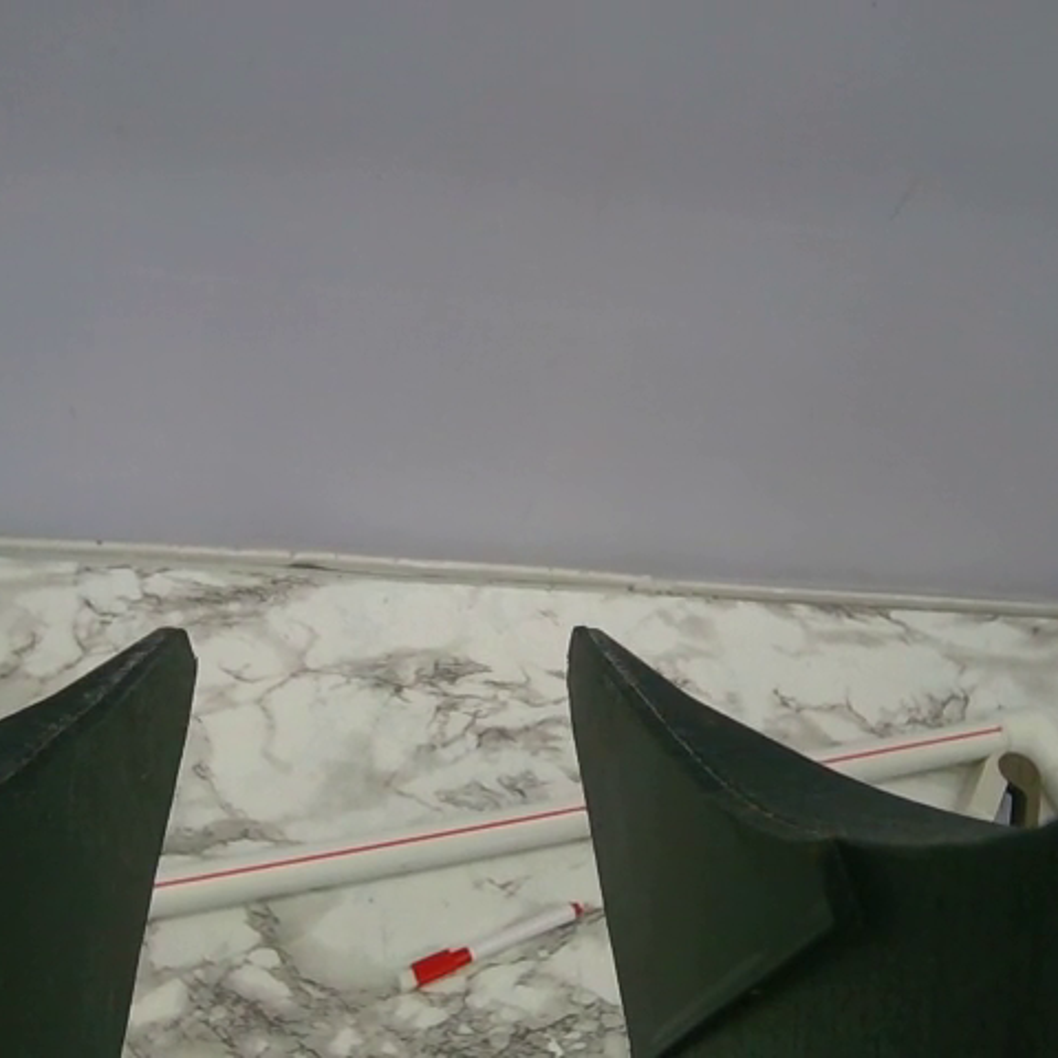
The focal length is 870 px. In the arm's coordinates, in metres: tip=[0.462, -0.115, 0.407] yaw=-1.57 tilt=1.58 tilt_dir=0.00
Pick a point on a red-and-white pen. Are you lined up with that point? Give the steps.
Red-and-white pen: pixel (490, 942)
Spot straight below the gripper: below the image
Gap right in the image ~ 0.088 m
Gap up in the image ~ 0.062 m
Image right, in the arm's axes = (cos(yaw), sin(yaw)) = (cos(-1.57), sin(-1.57)) = (0.001, -1.000)
Image up, in the arm's axes = (-sin(yaw), cos(yaw)) = (1.000, 0.001)
Move = gap right * image right + gap up * image up = 0.088 * (0.001, -1.000) + 0.062 * (1.000, 0.001) = (0.062, -0.088) m
Goal = tip + move = (0.462, -0.115) + (0.062, -0.088) = (0.524, -0.203) m
Length of the move = sqrt(0.062**2 + (-0.088)**2) = 0.108 m
Lined up (within 0.02 m)? 0.108 >= 0.02, so no
